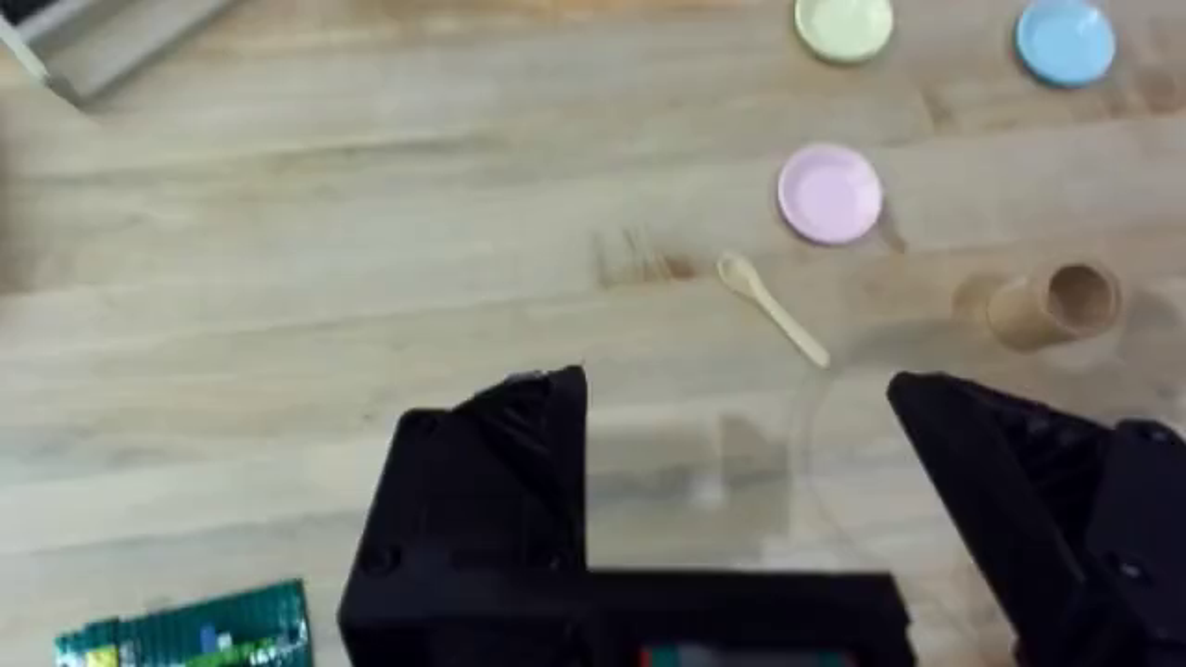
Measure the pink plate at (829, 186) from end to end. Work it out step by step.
Physical span ≈ 7.9 cm
Edge pixels: (779, 194), (883, 194)
Span in the image = 883 − 779 = 104 px
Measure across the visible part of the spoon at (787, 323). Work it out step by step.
Physical span ≈ 11.2 cm
Edge pixels: (721, 257), (829, 364)
Span in the image = √((829 − 721)² + (364 − 257)²) = 152 px
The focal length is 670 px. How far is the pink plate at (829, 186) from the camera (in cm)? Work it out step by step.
Depth = focal length × physical span ÷ span in the image = 670 × 7.9 ÷ 104 = 50.9 cm
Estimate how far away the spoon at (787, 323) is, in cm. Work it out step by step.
Depth = focal length × physical span ÷ span in the image = 670 × 11.2 ÷ 152 = 49.4 cm
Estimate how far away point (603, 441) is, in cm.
48.4
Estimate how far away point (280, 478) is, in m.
0.473
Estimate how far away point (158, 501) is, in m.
0.467
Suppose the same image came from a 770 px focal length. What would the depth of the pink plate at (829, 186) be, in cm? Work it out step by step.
Depth = focal length × physical span ÷ span in the image = 770 × 7.9 ÷ 104 = 58.5 cm
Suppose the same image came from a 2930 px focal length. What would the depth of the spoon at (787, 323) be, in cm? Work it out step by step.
Depth = focal length × physical span ÷ span in the image = 2930 × 11.2 ÷ 152 = 215.9 cm
